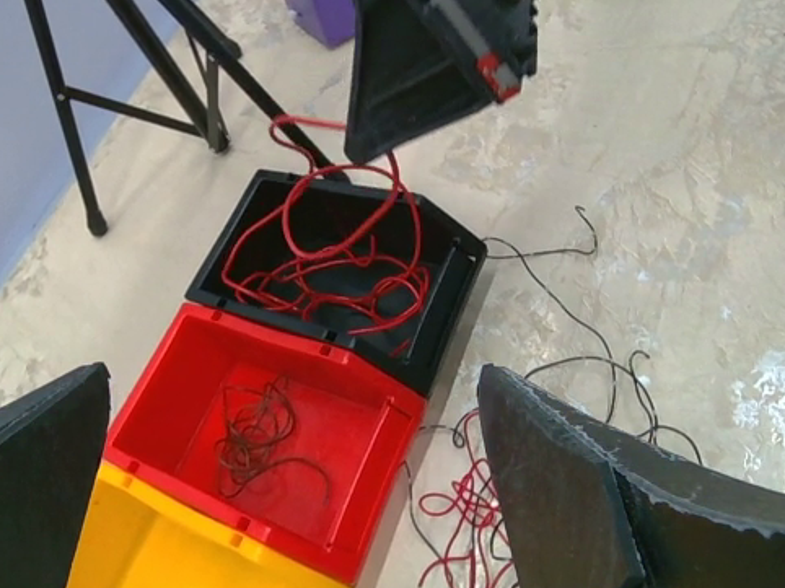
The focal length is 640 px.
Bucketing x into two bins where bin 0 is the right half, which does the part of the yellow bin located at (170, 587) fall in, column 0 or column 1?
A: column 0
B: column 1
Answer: B
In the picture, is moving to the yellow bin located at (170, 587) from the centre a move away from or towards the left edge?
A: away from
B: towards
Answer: B
